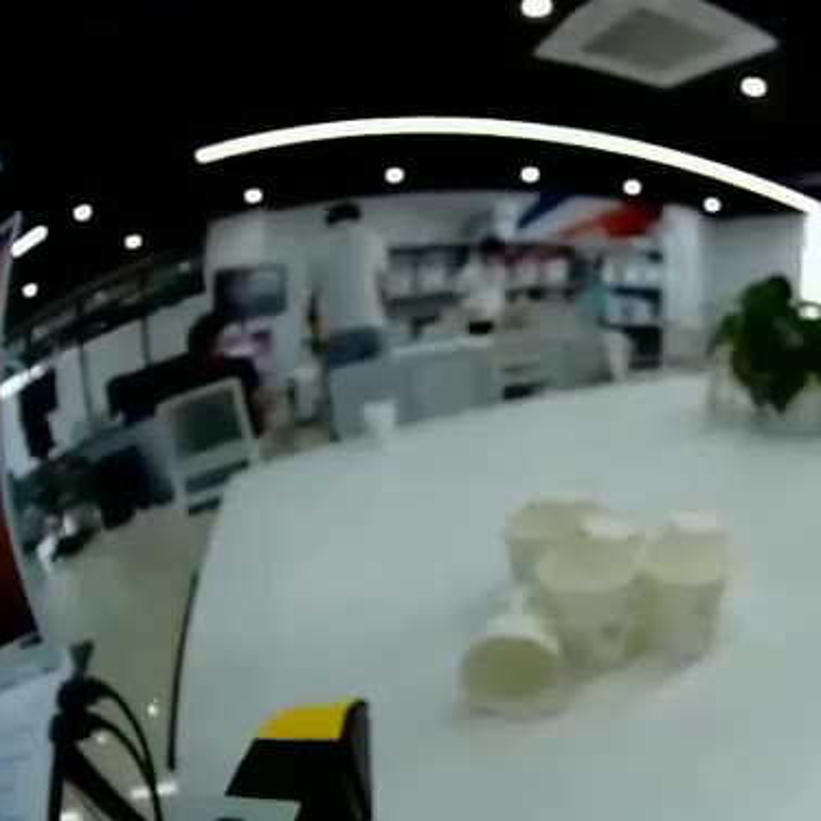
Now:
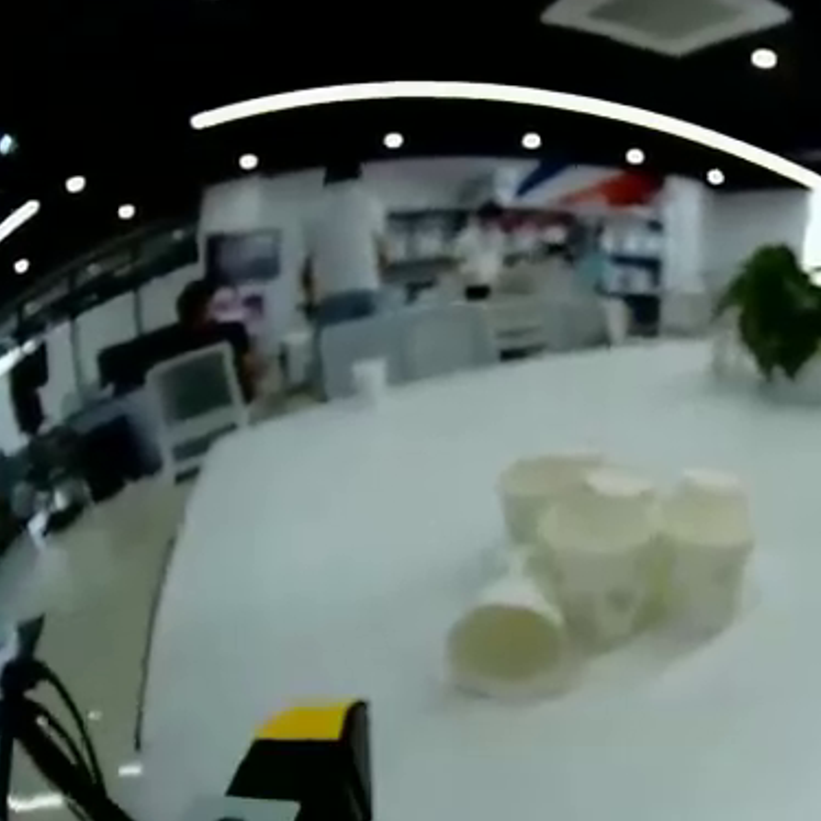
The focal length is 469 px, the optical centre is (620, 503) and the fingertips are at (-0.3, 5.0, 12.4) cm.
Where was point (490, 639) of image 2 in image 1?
[496, 665]
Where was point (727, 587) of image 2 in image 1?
[705, 619]
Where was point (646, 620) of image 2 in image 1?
[636, 647]
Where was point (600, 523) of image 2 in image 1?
[593, 565]
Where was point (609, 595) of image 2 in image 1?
[601, 628]
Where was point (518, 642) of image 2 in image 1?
[521, 668]
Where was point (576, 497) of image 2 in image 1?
[571, 542]
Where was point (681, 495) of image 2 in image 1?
[666, 538]
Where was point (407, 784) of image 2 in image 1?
[422, 791]
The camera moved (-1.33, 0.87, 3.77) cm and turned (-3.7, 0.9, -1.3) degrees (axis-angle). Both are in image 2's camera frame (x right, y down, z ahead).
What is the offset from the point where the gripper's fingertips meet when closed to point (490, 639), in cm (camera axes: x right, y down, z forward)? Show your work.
Same point in image 1: (496, 665)
Lens distortion: small
Without the rotation = (496, 665) rotated by (3.7, -0.9, 1.3) degrees = (487, 630)
Shift in y = 630 - 639 = -9 px, too small to triangulate
Depth by eye ~ 25.4 cm
Right of the camera ~ -7.5 cm
Down from the camera ~ 7.8 cm
From the fingertips = (right, down, depth) - fingertips = (-7.5, 7.8, 25.4) - (-0.3, 5.0, 12.4) = (-7.2, 2.8, 13.0) cm
If I closed now, would that point be between the fingertips? no
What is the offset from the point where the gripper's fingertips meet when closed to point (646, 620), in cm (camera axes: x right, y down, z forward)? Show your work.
Same point in image 1: (636, 647)
Lens distortion: small
Without the rotation = (636, 647) rotated by (3.7, -0.9, 1.3) degrees = (626, 615)
Shift in x = 626 - 646 = -20 px
Pixels from centre = 626 - 620 = 6 px
Depth = (focal length * move right - pixels from centre * move ahead) / shift = (469 * (-1.33) - 6 * 3.77) / (-20) = (-623.77 - 22.62) / (-20) = -646.39 / (-20) = 32.3 cm
Right of the camera = (x - centre x) * depth / focal length = (646 - 620) * 32.3 / 469 = 1.8 cm
Down from the camera = (y - centre y) * depth / focal length = (620 - 503) * 32.3 / 469 = 8.1 cm
From the fingertips = (right, down, depth) - fingertips = (1.8, 8.1, 32.3) - (-0.3, 5.0, 12.4) = (2.1, 3.1, 19.9) cm
If I closed now, would that point be between the fingertips? no
